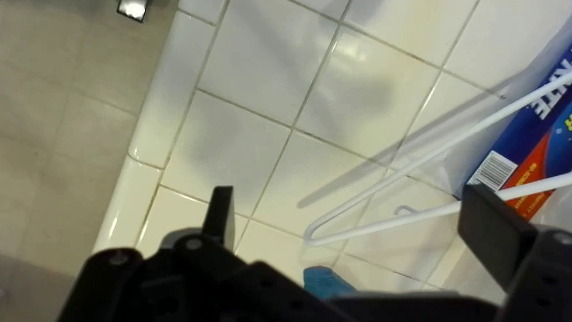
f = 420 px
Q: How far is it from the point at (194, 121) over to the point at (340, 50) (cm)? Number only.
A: 16
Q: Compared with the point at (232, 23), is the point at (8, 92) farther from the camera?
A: Yep
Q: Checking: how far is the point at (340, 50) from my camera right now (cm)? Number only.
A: 40
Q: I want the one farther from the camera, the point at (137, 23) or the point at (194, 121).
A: point at (137, 23)
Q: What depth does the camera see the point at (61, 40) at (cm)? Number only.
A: 120
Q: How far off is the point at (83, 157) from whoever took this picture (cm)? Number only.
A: 134
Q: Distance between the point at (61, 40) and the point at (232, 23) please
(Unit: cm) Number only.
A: 104
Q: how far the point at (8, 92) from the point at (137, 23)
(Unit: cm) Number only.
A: 45
